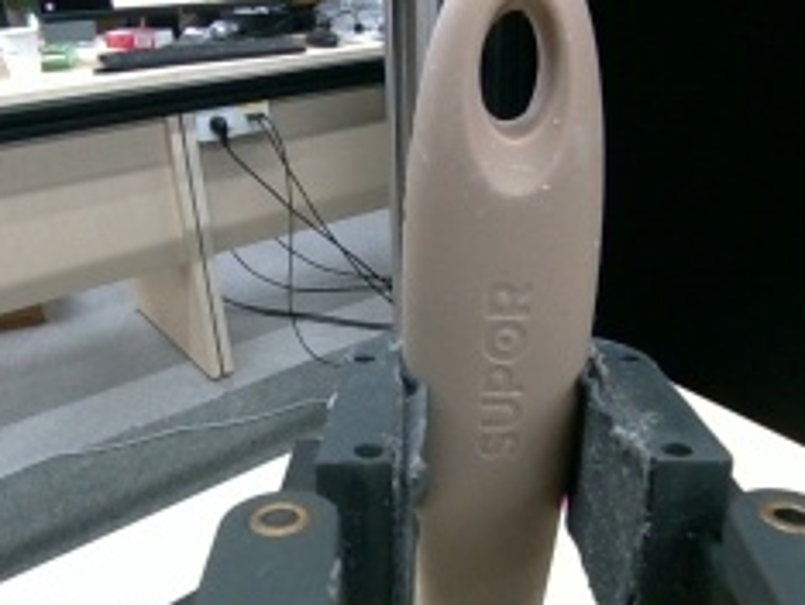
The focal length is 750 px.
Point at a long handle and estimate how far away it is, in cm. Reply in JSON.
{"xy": [503, 180], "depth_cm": 8.5}
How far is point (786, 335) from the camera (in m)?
1.15
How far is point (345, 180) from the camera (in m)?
1.94
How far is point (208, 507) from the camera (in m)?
0.53
